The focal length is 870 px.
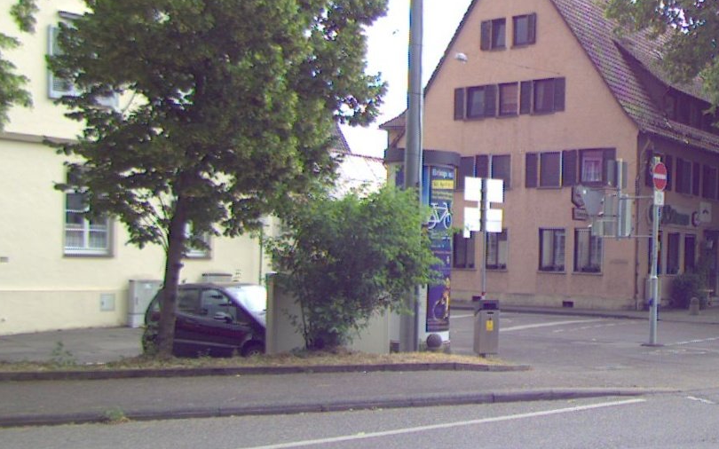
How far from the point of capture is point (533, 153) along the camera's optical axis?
34.3 m

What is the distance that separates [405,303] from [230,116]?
18.0ft

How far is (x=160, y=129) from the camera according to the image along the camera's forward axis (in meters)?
10.8

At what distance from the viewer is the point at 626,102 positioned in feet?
105

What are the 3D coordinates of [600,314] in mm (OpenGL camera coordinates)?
(7483, -2667, -26380)

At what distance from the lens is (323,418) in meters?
8.53

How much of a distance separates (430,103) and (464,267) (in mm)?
7000

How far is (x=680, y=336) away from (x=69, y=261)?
15284 millimetres

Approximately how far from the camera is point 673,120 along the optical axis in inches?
1367

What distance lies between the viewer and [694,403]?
30.9ft

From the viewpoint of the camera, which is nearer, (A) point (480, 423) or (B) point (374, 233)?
(A) point (480, 423)

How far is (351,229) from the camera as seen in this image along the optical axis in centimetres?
1218

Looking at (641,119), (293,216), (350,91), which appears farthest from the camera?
(641,119)

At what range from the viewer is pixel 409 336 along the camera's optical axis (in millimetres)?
14832

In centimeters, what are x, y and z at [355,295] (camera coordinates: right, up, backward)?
(-2, -95, -1229)

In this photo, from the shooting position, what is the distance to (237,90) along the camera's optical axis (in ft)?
34.0

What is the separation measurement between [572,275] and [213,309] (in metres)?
19.6

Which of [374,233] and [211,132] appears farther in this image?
[374,233]

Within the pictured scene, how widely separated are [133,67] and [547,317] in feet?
55.6

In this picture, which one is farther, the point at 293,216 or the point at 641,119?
the point at 641,119

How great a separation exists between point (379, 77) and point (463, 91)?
84.2ft

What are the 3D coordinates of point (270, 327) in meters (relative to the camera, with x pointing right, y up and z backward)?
(-1.32, -1.54, -13.99)

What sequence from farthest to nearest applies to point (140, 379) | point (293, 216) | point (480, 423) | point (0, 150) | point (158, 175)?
point (0, 150), point (293, 216), point (158, 175), point (140, 379), point (480, 423)
